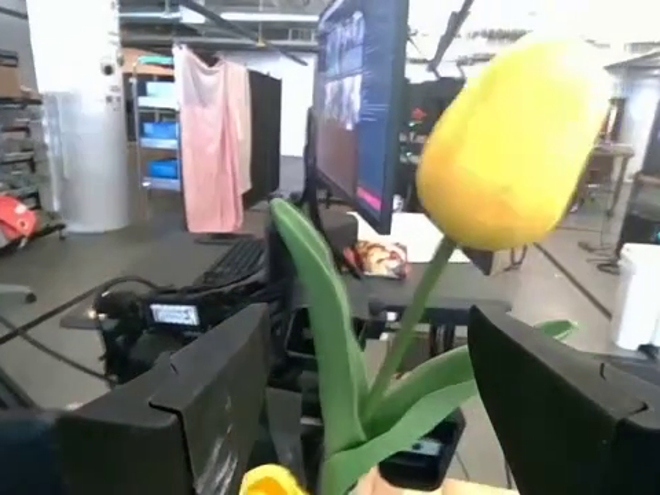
> Which has more distance from the camera: the spot at pixel (x=30, y=219) or the spot at pixel (x=65, y=139)?
spot at pixel (x=65, y=139)
> What's the range from the camera to the spot at pixel (x=151, y=69), in feet?
15.5
> what depth is the spot at pixel (x=371, y=282) at
I need it in feet.
2.7
> Which is farther out, the spot at pixel (x=626, y=355) or the spot at pixel (x=58, y=374)?
spot at pixel (x=626, y=355)
> the depth at the spot at pixel (x=517, y=167), in feet?
0.3
